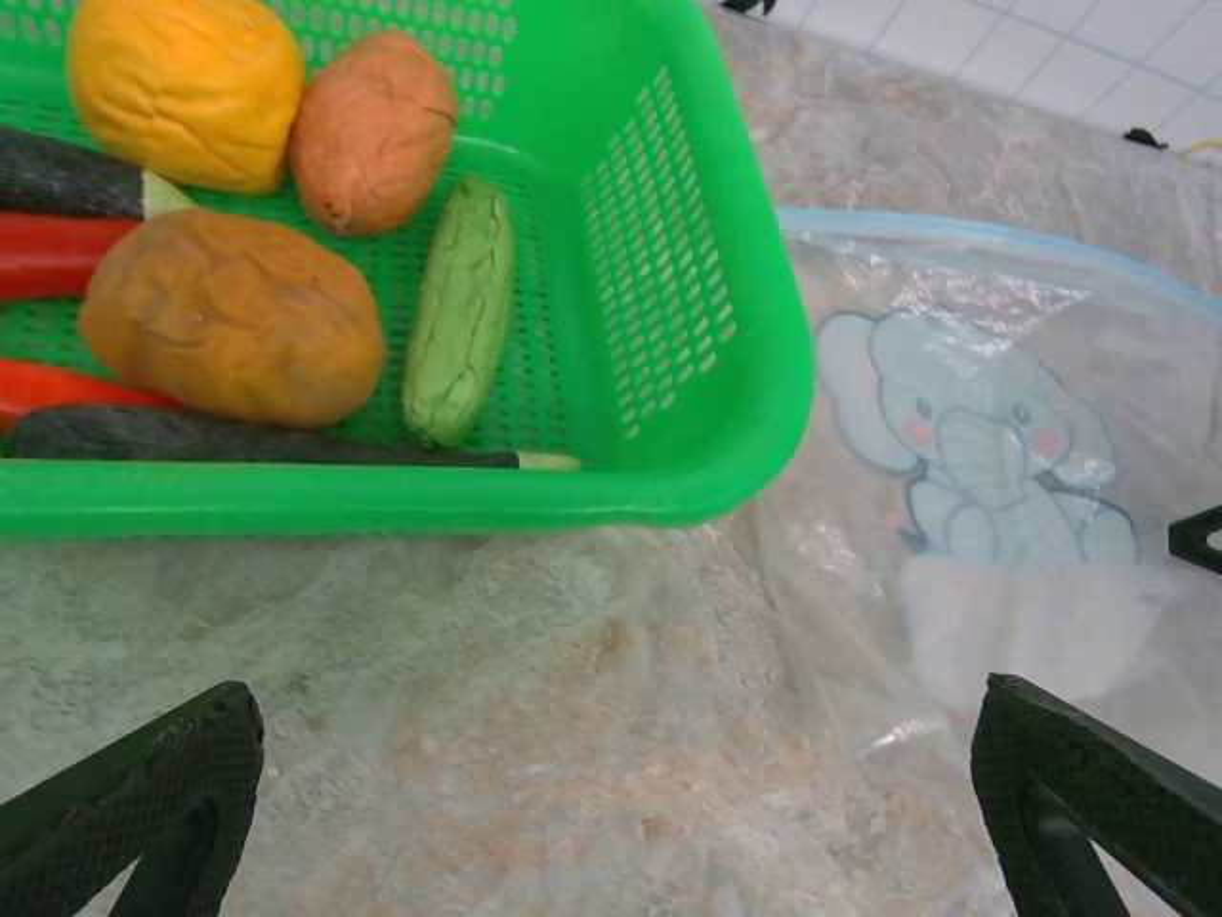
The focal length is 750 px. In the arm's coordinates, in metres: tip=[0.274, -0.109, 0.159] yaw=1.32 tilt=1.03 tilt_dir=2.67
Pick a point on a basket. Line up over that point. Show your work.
Basket: at (707, 383)
Going straight down, the gripper lands at: (445, 811)
Offset right in the image ≈ 0.063 m
Offset up in the image ≈ 0.124 m
Image right, in the arm's axes = (cos(yaw), sin(yaw)) = (cos(1.32), sin(1.32)) = (0.248, 0.969)
Image up, in the arm's axes = (-sin(yaw), cos(yaw)) = (-0.969, 0.248)
Move = offset right · image right + offset up · image up = 0.063 · (0.248, 0.969) + 0.124 · (-0.969, 0.248) = (-0.105, 0.092) m
Goal = tip + move = (0.274, -0.109) + (-0.105, 0.092) = (0.169, -0.017) m
Length of the move = √((-0.105)² + 0.092²) = 0.140 m
Lined up already (within 0.02 m)? 0.140 ≥ 0.02, so no
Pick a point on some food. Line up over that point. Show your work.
Food: at (230, 316)
Going straight down, the gripper lands at: (445, 811)
Offset right in the image ≈ -0.080 m
Offset up in the image ≈ 0.120 m
Image right, in the arm's axes = (cos(yaw), sin(yaw)) = (cos(1.32), sin(1.32)) = (0.248, 0.969)
Image up, in the arm's axes = (-sin(yaw), cos(yaw)) = (-0.969, 0.248)
Move = offset right · image right + offset up · image up = -0.080 · (0.248, 0.969) + 0.120 · (-0.969, 0.248) = (-0.136, -0.048) m
Goal = tip + move = (0.274, -0.109) + (-0.136, -0.048) = (0.138, -0.157) m
Length of the move = √((-0.136)² + (-0.048)²) = 0.144 m
Lined up already (within 0.02 m)? 0.144 ≥ 0.02, so no
